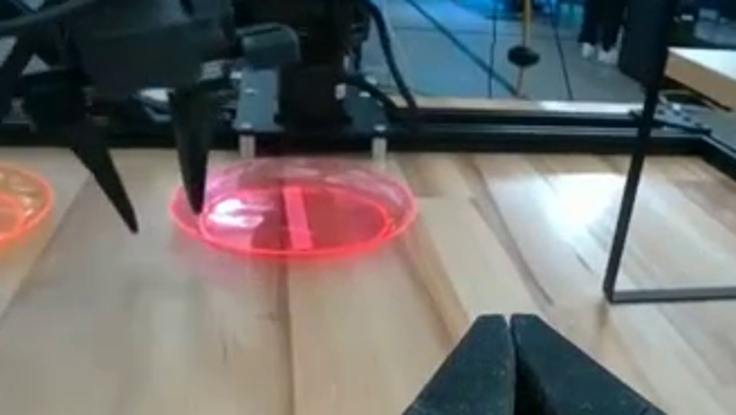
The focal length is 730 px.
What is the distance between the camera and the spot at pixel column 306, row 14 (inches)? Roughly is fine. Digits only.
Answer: 22
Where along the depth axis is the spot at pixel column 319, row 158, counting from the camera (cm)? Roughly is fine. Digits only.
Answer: 60
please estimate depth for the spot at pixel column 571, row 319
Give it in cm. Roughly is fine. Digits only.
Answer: 39
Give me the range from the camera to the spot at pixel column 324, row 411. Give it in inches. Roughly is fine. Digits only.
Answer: 12
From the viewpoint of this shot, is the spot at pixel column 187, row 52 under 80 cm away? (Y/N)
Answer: Y
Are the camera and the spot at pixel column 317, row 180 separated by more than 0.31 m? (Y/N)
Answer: Y
